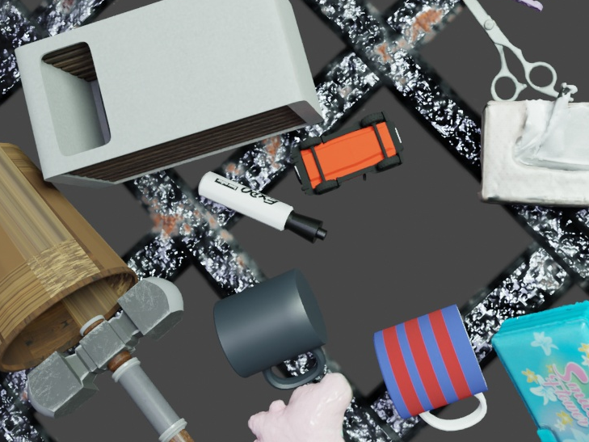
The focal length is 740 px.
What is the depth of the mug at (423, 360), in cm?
63.7
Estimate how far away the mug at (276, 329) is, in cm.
65.7
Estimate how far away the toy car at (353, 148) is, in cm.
67.1
